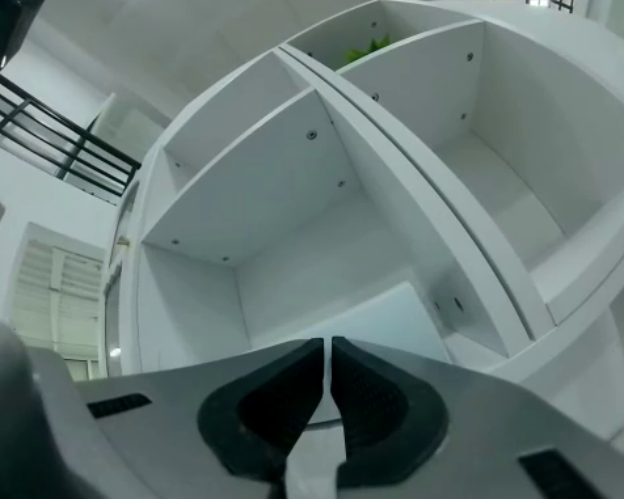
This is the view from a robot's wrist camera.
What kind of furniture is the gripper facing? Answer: It is facing a white shelving unit with open compartments.
Estimate the distance between the camera and the upright divider at column 431, row 214. Answer: Around 10.7cm.
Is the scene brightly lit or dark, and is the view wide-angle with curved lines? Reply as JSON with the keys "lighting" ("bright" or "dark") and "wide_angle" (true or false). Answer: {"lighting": "bright", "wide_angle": true}
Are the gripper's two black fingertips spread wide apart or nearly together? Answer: The fingertips are nearly together, so the gripper is almost closed.
How much distance lies between the point at column 430, row 352 and the upright divider at column 431, row 214, point to point? Answer: ~8.1cm
How far away from the viewer does the point at column 262, row 286 sit? Answer: Close to 44.6cm.
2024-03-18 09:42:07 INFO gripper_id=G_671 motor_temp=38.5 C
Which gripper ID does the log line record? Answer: The log line records the gripper ID G_671.
